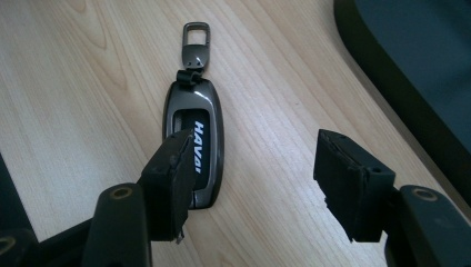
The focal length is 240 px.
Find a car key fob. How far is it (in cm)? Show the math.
Location: (191, 111)
Edges: (164, 117), (222, 114)
Size in the image = sqrt((222 - 164)^2 + (117 - 114)^2) = 58 px
True size: about 3.9 cm
Depth = focal length * true size / size in the image = 240 * 3.9 / 58 = 16.1 cm
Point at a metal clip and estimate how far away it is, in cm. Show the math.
Location: (194, 51)
Edges: (182, 47), (209, 47)
Size in the image = 209 - 182 = 27 px
True size: about 2.0 cm
Depth = focal length * true size / size in the image = 240 * 2.0 / 27 = 17.8 cm
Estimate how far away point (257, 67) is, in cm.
19.0
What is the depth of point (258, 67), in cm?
19.0
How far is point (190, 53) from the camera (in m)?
0.181
